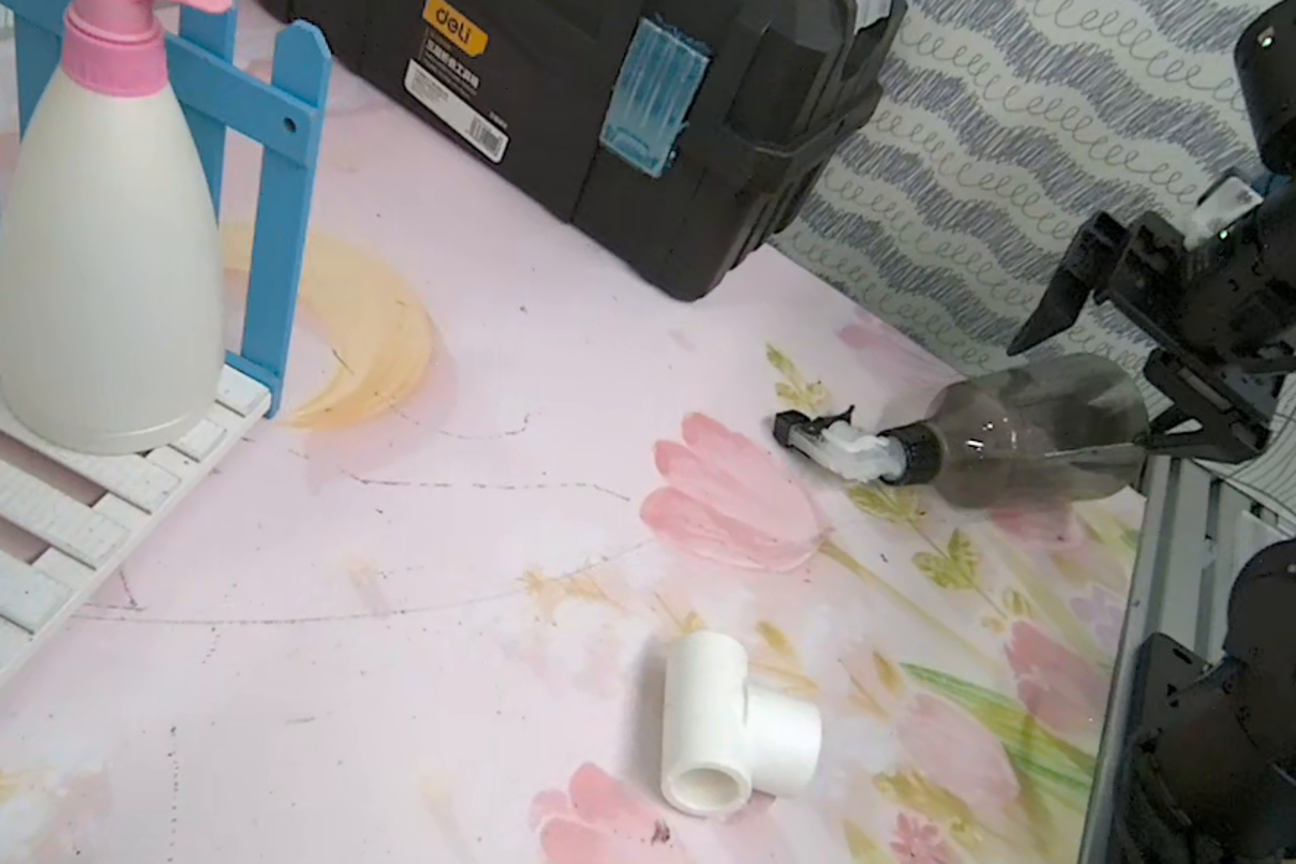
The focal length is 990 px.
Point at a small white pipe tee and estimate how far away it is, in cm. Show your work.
Pixel: (737, 731)
Endpoints: (738, 810), (746, 649)
Span in pixels = sqrt((746 - 738)^2 + (810 - 649)^2) = 161 px
True span: about 6.0 cm
Depth = focal length * true span / span in pixels = 990 * 6.0 / 161 = 36.9 cm
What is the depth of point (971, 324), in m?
0.75
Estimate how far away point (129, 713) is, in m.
0.34
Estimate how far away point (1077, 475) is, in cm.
56.9
